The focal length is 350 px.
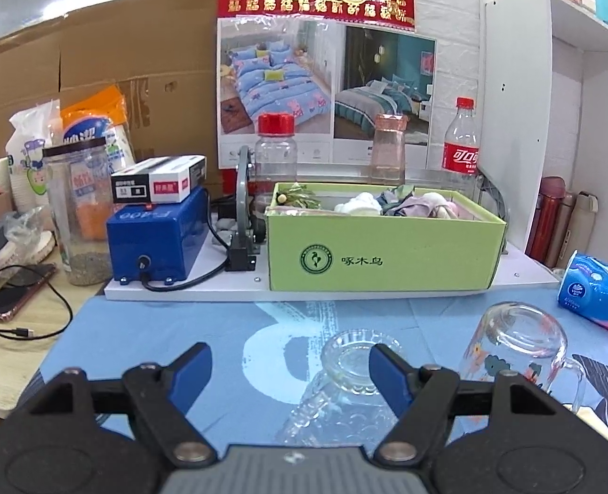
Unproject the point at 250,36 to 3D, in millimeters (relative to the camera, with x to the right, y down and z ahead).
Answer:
(-93, -374, 537)

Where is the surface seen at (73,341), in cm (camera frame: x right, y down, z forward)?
(-25.0, 10.0, 31.1)

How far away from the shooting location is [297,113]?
603 mm

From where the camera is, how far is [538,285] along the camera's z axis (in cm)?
43.5

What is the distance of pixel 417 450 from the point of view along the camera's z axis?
0.193 feet

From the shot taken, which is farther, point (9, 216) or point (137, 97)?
point (137, 97)

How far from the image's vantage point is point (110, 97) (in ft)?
1.681

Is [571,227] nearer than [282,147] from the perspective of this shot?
No

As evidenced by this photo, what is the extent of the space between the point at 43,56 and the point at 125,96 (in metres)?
0.235

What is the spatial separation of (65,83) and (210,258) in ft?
1.589

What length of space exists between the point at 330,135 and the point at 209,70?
253 mm

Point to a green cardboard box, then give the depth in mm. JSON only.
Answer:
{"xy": [380, 258], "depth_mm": 385}

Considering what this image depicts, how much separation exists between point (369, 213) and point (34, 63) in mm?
722

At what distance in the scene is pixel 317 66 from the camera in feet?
1.883

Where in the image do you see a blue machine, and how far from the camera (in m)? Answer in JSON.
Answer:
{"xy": [158, 243], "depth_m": 0.394}

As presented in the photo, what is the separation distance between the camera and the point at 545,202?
27.18 inches

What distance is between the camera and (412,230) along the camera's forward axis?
0.373m

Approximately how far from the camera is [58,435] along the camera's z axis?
0.167 ft
